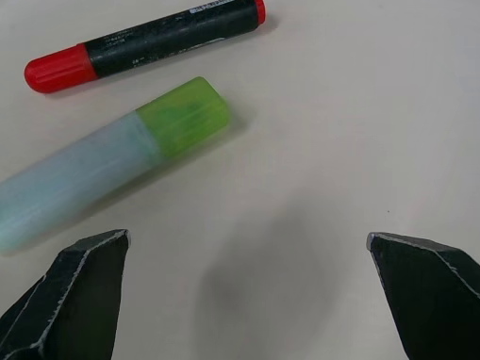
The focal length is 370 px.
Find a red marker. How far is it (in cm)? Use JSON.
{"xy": [200, 26], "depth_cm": 18.4}
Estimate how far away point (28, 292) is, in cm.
6.7
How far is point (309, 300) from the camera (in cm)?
13.7
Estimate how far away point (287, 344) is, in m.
0.13
